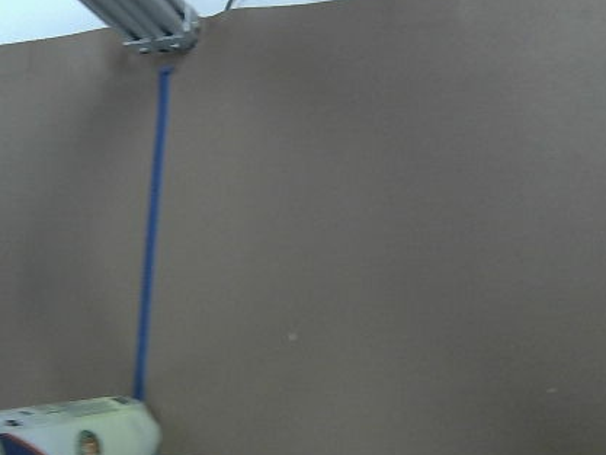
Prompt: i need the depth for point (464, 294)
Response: 50.3 cm

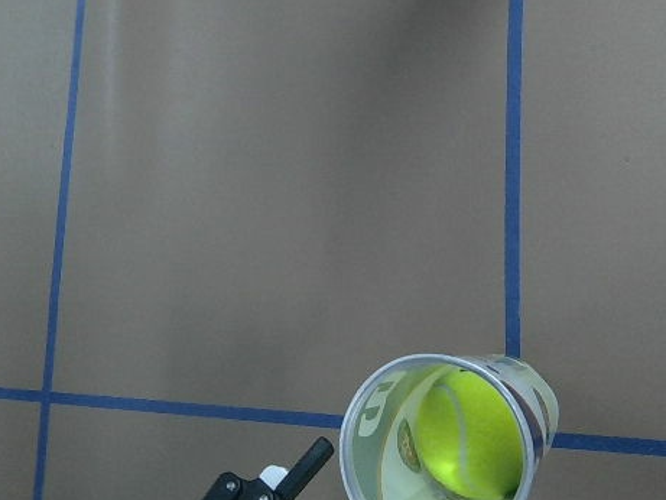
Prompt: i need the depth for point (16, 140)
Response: 64.2 cm

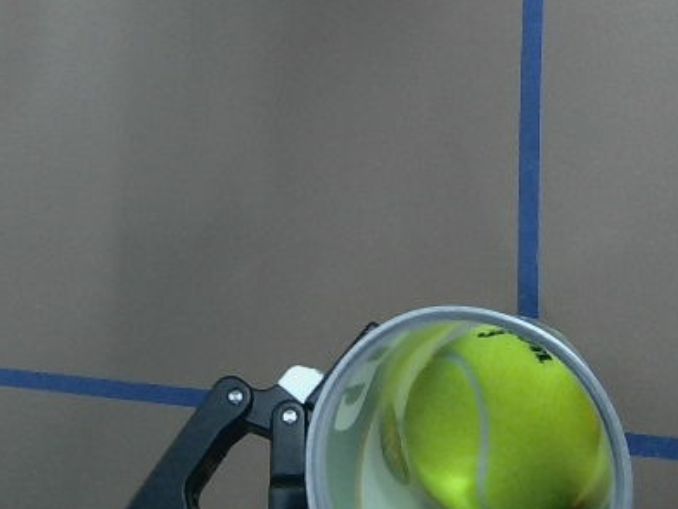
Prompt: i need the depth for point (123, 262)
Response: 45.6 cm

